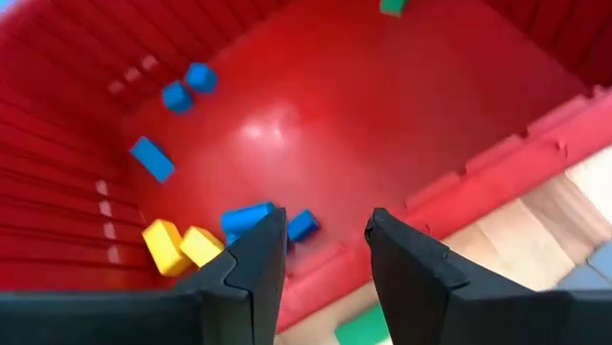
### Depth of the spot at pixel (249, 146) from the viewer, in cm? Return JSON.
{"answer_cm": 43.6}

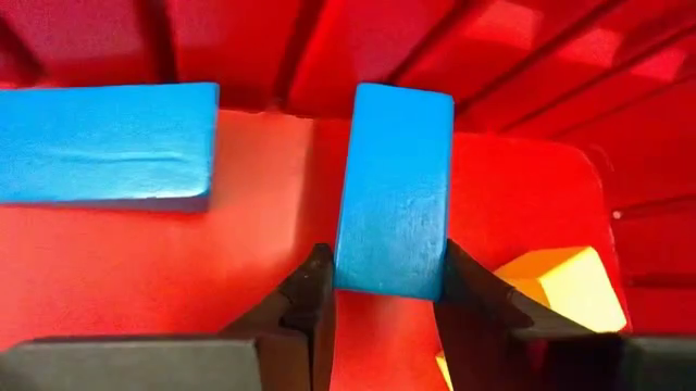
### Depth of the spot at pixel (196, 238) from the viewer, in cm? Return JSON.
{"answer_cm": 11.1}

